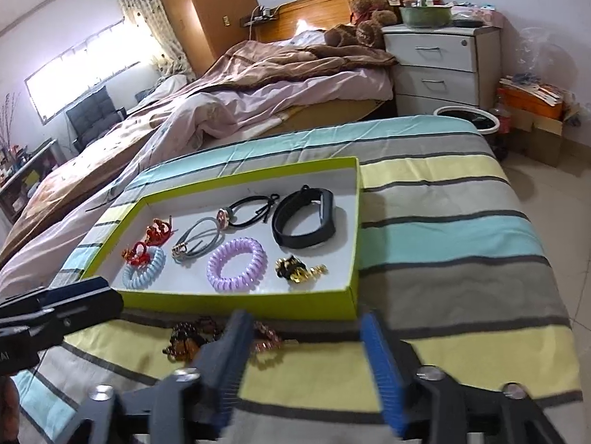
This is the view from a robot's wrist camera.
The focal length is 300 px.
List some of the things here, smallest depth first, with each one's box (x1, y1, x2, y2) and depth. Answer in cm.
- brown beaded hair clip: [162, 316, 285, 363]; 18.2 cm
- purple coil hair tie: [207, 237, 266, 292]; 22.5 cm
- green white box: [83, 157, 361, 320]; 24.2 cm
- black fitness band: [272, 185, 335, 249]; 26.5 cm
- gray hair tie: [171, 217, 223, 263]; 26.8 cm
- light blue hair tie: [123, 246, 166, 290]; 27.2 cm
- black fitness band: [215, 193, 280, 231]; 28.3 cm
- red hair accessory: [121, 241, 151, 267]; 28.5 cm
- white drawer cabinet: [383, 25, 501, 116]; 89.9 cm

